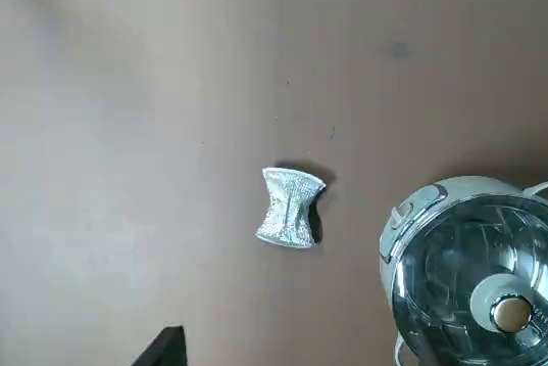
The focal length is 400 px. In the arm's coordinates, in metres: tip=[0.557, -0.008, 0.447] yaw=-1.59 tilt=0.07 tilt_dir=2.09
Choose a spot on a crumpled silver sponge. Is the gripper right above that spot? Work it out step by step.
Crumpled silver sponge: pixel (289, 210)
Going straight down, the gripper lands at: (341, 183)
Gap right in the image ≈ -0.075 m
Gap up in the image ≈ -0.036 m
Image right, in the arm's axes = (cos(yaw), sin(yaw)) = (cos(-1.59), sin(-1.59)) = (-0.019, -1.000)
Image up, in the arm's axes = (-sin(yaw), cos(yaw)) = (1.000, -0.019)
Move = gap right · image right + gap up · image up = -0.075 · (-0.019, -1.000) + (-0.036) · (1.000, -0.019) = (-0.035, 0.076) m
Goal = tip + move = (0.557, -0.008) + (-0.035, 0.076) = (0.522, 0.068) m
Length of the move = √((-0.035)² + 0.076²) = 0.084 m
Lined up (within 0.02 m)? 0.084 ≥ 0.02, so no
